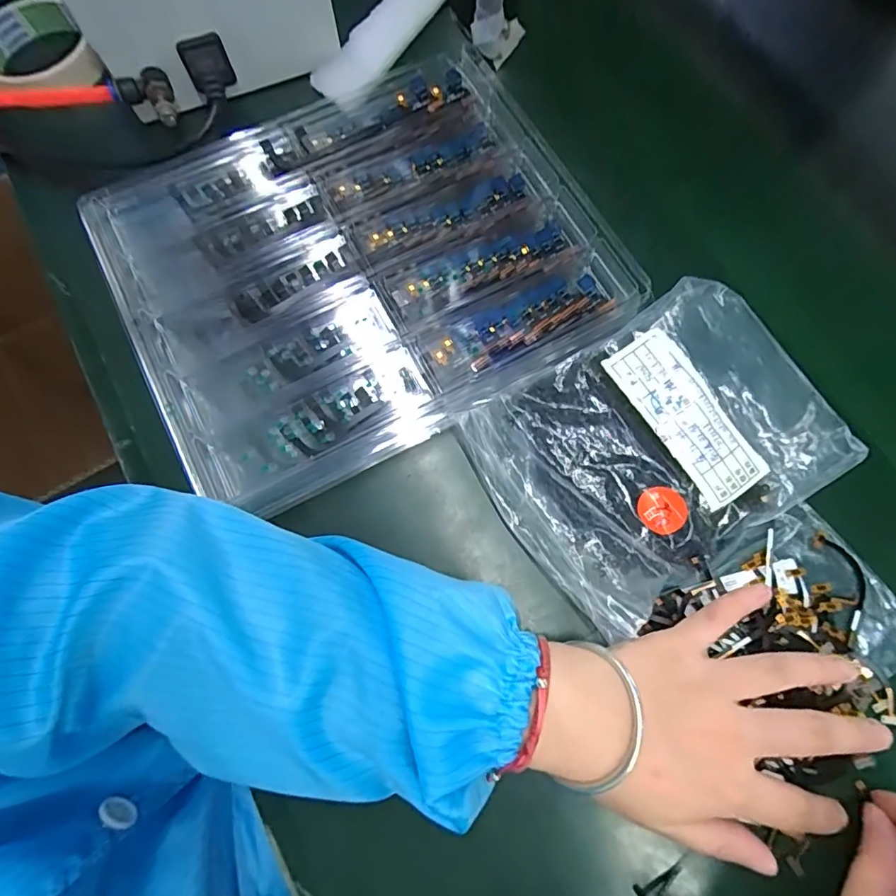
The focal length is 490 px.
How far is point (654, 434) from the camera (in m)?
0.254
